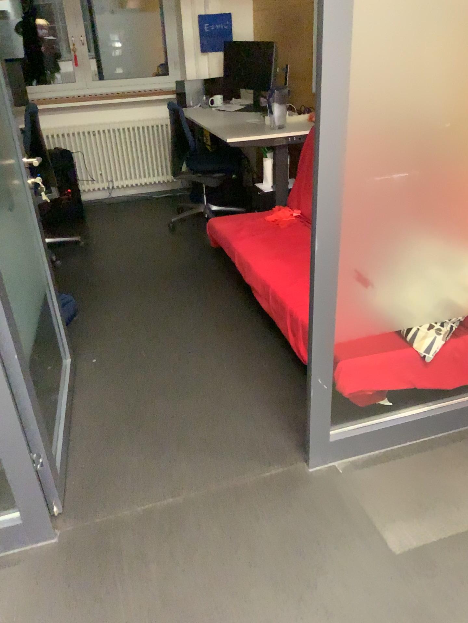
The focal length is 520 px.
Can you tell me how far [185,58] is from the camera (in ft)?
16.0

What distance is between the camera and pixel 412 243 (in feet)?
5.30

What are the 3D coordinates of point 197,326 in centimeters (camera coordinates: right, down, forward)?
(-20, 12, 287)

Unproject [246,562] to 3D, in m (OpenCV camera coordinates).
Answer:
(0.04, 0.78, 1.58)

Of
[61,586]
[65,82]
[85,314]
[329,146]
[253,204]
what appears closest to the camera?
[329,146]

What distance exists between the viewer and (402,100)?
4.55 feet

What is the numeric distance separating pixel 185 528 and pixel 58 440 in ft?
1.77

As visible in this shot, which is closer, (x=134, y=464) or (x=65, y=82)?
(x=134, y=464)

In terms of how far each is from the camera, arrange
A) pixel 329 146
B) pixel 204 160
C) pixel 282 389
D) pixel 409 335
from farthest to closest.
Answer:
1. pixel 204 160
2. pixel 282 389
3. pixel 409 335
4. pixel 329 146

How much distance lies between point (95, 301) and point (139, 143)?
235cm

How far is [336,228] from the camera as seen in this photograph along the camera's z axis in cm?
146

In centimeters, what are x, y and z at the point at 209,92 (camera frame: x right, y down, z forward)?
(-22, -197, 480)

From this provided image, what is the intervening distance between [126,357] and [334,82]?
175 cm

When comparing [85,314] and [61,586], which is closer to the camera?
[61,586]

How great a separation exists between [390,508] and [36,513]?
115 cm

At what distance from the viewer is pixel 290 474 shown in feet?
6.18

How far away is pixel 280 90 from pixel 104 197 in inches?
84.2

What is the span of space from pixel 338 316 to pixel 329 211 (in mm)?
397

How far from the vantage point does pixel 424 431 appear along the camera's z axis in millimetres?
1981

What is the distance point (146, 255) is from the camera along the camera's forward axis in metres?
3.82

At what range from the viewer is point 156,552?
5.33 ft

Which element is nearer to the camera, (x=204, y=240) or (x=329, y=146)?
(x=329, y=146)

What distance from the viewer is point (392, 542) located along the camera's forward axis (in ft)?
5.29
